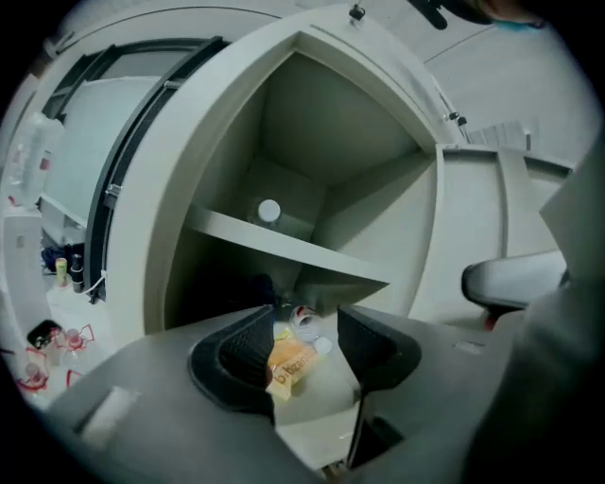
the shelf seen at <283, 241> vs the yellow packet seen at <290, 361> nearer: The shelf.
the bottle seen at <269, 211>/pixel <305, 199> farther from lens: Pixel <305, 199>.
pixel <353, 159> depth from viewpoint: 31.2 cm.
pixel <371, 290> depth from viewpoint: 22.2 cm.
